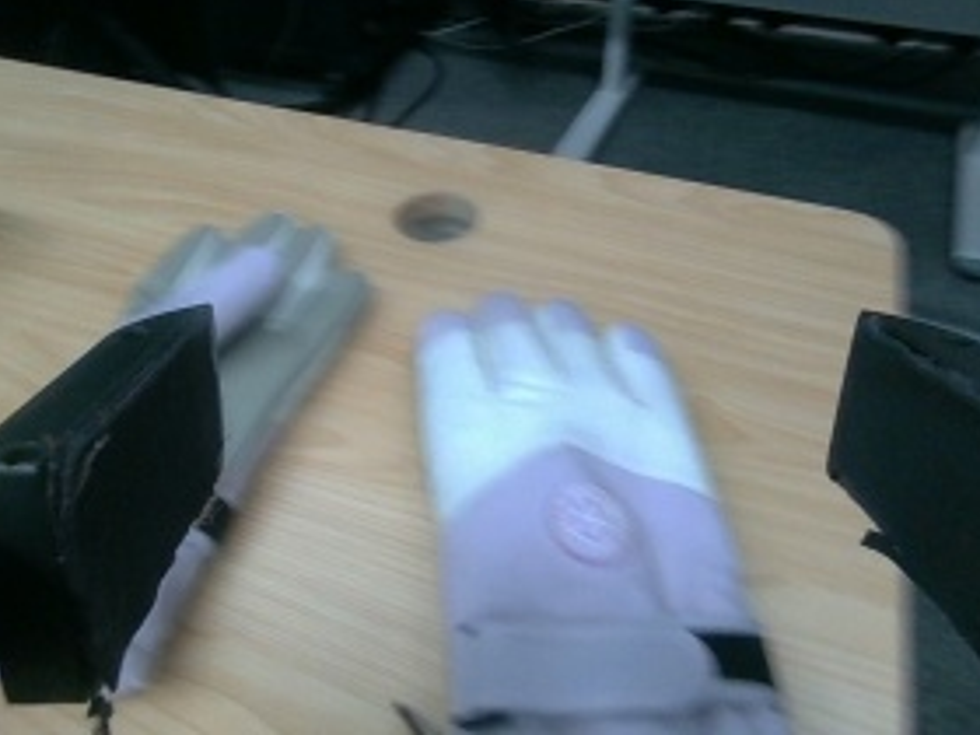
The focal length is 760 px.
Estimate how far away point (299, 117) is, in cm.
54.4
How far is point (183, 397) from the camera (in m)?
0.08
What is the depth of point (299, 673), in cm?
26.3
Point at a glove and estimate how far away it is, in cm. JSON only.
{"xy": [603, 631], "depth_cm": 22.6}
